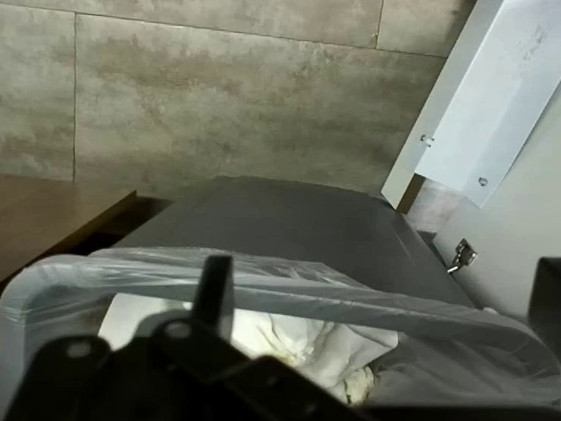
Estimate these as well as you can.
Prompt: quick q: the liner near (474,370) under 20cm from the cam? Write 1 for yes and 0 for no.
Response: 0

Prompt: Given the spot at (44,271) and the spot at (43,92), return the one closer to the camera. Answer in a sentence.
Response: In this photo, of the spot at (44,271) and the spot at (43,92), the one closer to the camera is the spot at (44,271).

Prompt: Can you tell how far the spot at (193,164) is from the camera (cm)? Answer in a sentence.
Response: The camera sees the spot at (193,164) at a depth of 93cm.

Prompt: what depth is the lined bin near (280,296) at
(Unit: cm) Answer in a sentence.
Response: Measured from the camera, the lined bin near (280,296) is 35cm away.

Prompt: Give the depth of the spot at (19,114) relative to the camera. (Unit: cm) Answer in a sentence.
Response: The range from the camera to the spot at (19,114) is 92cm.

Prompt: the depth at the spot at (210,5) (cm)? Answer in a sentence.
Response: Along the camera's viewing axis, the spot at (210,5) is 86cm out.

